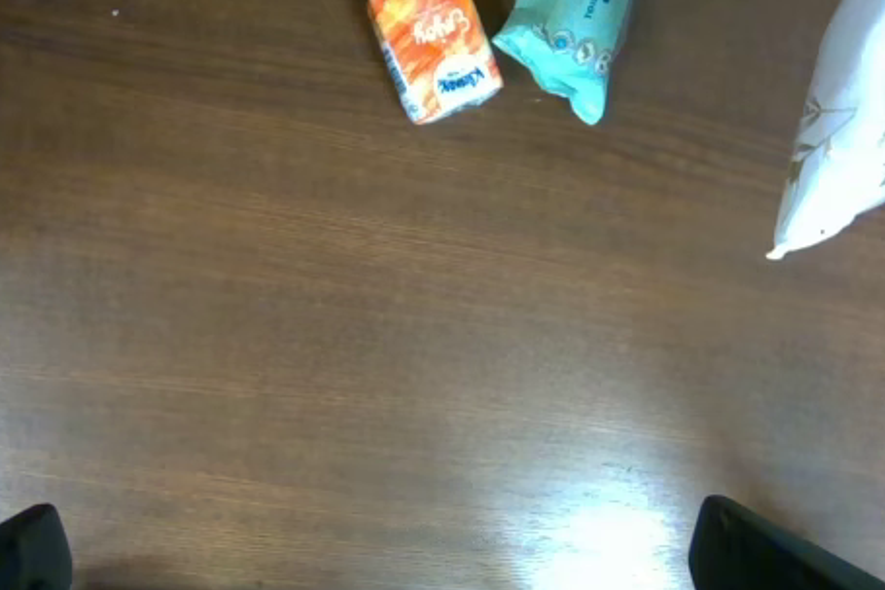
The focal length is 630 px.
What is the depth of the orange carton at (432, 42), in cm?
34.3
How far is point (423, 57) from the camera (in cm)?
34.6
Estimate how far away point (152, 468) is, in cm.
37.7
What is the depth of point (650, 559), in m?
0.436
